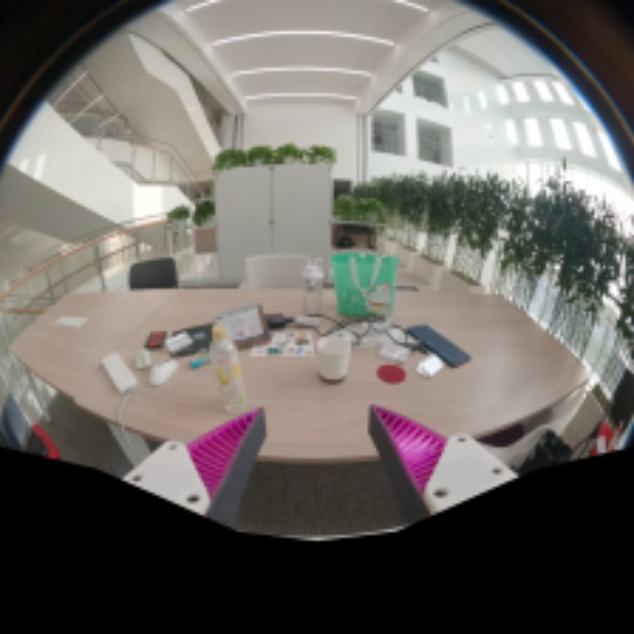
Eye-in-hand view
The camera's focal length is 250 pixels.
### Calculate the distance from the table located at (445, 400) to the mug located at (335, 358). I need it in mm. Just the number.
335

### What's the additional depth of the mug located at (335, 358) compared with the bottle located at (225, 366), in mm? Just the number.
146

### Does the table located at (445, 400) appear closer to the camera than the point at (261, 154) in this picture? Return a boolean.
true

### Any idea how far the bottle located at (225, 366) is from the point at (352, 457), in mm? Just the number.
330

